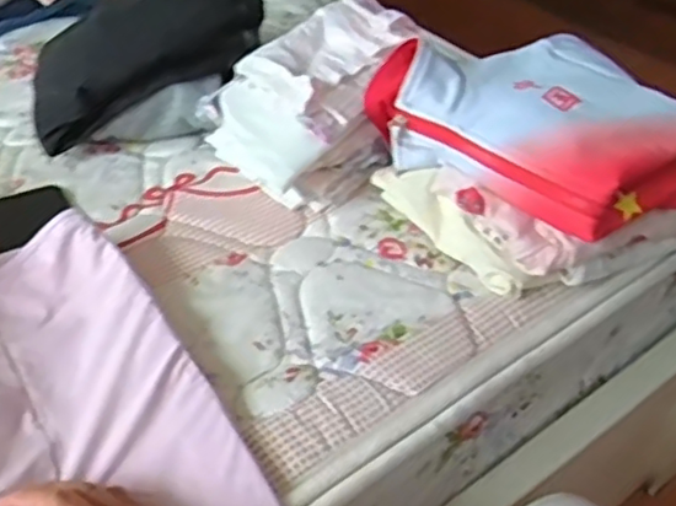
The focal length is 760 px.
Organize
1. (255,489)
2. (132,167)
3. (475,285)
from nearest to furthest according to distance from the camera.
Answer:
(255,489) < (475,285) < (132,167)

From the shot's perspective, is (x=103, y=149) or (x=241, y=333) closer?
(x=241, y=333)

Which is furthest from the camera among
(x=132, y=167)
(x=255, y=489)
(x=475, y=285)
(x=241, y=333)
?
(x=132, y=167)

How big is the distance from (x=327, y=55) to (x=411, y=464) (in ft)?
1.434

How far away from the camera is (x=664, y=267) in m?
0.818

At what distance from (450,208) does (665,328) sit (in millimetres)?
343

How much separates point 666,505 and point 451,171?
76.9cm

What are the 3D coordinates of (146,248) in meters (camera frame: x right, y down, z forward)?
(-0.179, -0.004, 0.720)

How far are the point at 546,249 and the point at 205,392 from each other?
1.139ft

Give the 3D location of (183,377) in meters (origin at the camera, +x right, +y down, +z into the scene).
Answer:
(-0.118, 0.095, 0.590)

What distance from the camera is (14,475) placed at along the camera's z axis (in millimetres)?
523

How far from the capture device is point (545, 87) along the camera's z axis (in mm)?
776

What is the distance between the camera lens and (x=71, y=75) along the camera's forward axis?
83.7 centimetres

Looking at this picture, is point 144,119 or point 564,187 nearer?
point 564,187

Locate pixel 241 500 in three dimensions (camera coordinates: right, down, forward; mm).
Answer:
(-65, 167, 521)

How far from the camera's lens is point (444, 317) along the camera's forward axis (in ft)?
2.270

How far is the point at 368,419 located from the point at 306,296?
0.145 metres

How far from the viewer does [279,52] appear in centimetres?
80.4

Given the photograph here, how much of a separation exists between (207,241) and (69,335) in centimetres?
17.1

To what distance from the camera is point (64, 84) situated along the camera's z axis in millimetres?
835

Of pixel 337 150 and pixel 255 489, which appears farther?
pixel 337 150

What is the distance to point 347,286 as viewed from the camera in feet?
2.353

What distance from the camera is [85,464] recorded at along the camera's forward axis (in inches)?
21.31
